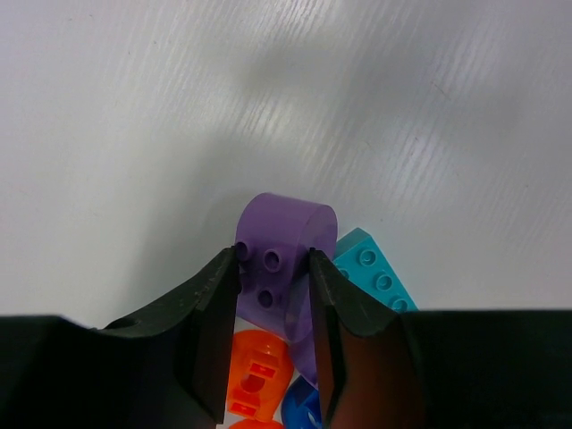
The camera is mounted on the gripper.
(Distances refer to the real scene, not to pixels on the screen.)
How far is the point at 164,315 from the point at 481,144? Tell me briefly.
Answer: Best guess: 18.5 cm.
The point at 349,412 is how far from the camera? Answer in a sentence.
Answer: The point at 349,412 sits about 6.8 cm away.
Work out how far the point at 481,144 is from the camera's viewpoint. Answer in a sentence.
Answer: It's roughly 19.1 cm from the lens.
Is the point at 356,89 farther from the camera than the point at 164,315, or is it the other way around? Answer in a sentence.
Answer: It's the point at 356,89.
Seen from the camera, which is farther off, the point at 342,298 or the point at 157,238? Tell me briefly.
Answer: Probably the point at 157,238.
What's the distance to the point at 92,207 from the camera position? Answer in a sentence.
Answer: The camera is 17.2 cm from the point at 92,207.
